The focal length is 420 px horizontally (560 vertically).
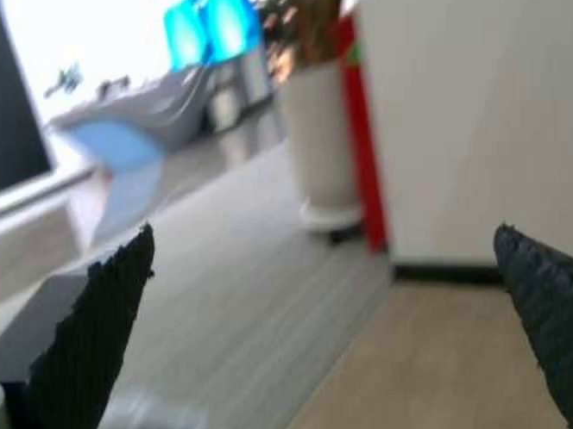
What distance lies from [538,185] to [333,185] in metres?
0.688

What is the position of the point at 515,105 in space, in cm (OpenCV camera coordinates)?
(46.6, -16.6, 84.2)

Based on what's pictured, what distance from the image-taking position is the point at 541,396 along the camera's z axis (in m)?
0.674

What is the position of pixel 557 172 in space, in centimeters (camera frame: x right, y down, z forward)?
(54.7, -6.3, 82.9)

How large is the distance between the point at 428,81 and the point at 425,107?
0.146 ft

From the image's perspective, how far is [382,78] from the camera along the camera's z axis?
1.004 meters

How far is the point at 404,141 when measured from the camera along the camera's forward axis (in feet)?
3.323

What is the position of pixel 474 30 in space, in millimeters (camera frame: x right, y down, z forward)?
(382, -281, 851)

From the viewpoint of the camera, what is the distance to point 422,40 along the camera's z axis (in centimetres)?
92.2

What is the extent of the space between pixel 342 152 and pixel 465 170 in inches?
20.32

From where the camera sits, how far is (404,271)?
3.658 feet

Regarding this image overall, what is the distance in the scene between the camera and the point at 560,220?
848 millimetres

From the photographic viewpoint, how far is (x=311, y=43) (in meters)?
1.461

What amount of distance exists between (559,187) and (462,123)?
216 mm

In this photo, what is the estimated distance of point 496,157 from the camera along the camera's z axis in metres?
0.892

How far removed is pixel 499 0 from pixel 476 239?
0.392 m

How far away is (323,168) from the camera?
1.430 m
